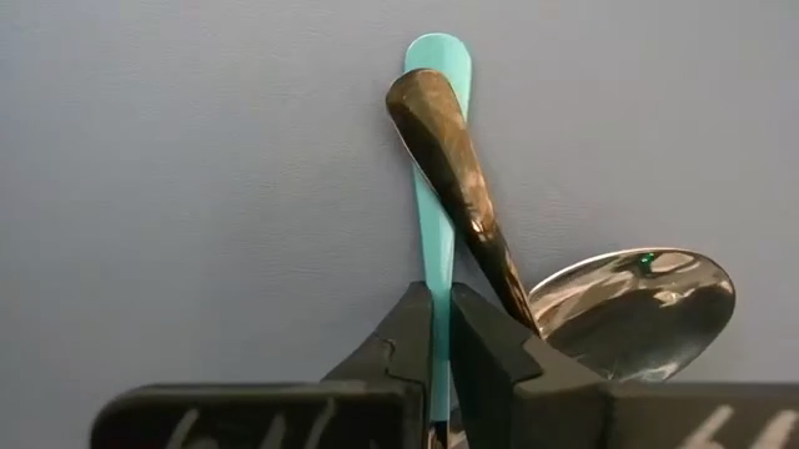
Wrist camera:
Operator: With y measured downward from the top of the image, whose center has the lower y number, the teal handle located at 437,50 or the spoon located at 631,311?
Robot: The teal handle.
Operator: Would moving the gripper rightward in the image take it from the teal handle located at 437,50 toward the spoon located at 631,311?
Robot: Yes.
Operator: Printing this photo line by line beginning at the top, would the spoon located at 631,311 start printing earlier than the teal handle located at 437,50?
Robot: No.
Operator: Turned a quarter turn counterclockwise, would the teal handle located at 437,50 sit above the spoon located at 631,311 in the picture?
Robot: No.
